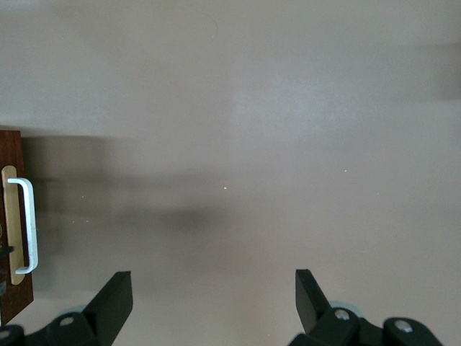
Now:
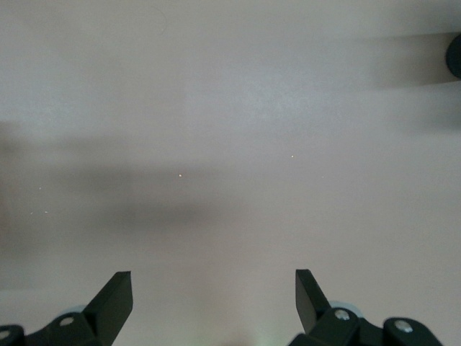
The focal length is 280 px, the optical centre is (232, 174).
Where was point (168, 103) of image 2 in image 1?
[216, 112]
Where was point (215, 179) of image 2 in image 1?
[262, 193]
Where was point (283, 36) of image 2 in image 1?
[340, 43]
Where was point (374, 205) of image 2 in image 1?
[435, 226]
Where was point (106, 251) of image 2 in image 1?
[146, 264]
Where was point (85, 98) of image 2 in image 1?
[131, 106]
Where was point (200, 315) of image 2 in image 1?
[240, 335]
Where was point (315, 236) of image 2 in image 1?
[368, 256]
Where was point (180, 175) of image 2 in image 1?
[225, 187]
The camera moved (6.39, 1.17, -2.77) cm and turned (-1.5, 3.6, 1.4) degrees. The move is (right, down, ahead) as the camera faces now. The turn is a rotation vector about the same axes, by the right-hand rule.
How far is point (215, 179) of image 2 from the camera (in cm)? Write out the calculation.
In image 1: (262, 193)
Lens distortion: small
Corrected for the turn = (262, 193) rotated by (1.5, -3.6, -1.4) degrees = (245, 185)
Disparity in x = 245 - 215 = 30 px
Pixels from centre = 245 - 232 = 13 px
Depth = (focal length * move right - pixels from centre * move ahead) / disparity = (280 * 6.39 - 13 * (-2.77)) / 30 = (1789.2 - (-36.01)) / 30 = 1825.21 / 30 = 60.8 cm
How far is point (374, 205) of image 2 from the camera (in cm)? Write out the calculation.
In image 1: (435, 226)
Lens distortion: small
Corrected for the turn = (435, 226) rotated by (1.5, -3.6, -1.4) degrees = (410, 212)
Disparity in x = 410 - 374 = 36 px
Pixels from centre = 410 - 232 = 178 px
Depth = (focal length * move right - pixels from centre * move ahead) / disparity = (280 * 6.39 - 178 * (-2.77)) / 36 = (1789.2 - (-493.06)) / 36 = 2282.26 / 36 = 63.4 cm
